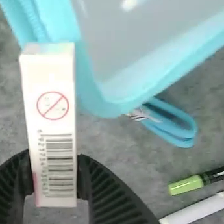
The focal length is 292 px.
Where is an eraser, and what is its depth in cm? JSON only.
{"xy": [48, 88], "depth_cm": 10.0}
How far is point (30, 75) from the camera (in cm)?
9.8
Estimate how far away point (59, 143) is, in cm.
11.2
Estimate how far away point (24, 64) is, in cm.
9.6
